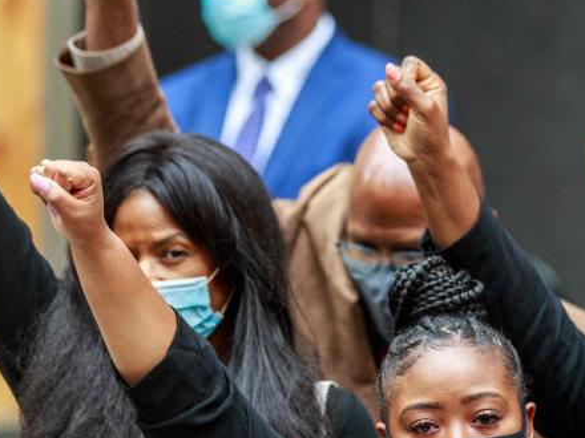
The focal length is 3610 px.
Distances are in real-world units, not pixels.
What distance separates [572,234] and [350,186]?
8.34 meters

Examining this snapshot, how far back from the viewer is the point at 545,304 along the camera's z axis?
6.98 metres

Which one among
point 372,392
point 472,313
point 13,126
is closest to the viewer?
point 472,313

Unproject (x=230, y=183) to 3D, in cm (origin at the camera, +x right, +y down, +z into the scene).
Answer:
(-12, -7, 729)

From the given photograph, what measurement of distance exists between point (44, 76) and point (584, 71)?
318 cm

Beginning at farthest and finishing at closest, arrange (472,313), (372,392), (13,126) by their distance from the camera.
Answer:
(13,126) → (372,392) → (472,313)

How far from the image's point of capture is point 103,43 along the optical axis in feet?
29.4

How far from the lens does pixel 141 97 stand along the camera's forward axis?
9.00m

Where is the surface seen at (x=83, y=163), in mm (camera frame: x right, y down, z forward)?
(-348, -92, 6028)

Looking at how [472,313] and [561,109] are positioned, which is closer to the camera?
[472,313]

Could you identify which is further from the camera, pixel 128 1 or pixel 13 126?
pixel 13 126

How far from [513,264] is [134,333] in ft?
4.01

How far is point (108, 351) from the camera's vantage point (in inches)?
249

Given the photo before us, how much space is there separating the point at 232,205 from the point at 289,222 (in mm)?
1977

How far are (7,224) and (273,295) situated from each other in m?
0.69

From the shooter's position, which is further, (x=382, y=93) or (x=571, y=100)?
(x=571, y=100)

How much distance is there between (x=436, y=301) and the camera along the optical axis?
21.9 ft

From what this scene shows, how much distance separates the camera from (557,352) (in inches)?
275

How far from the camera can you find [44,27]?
48.5 ft

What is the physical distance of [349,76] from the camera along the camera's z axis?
11.6 meters

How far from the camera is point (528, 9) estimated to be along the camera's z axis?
16.8 m

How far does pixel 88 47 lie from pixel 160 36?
7717mm

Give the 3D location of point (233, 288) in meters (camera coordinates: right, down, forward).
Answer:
(-0.12, 0.14, 7.29)
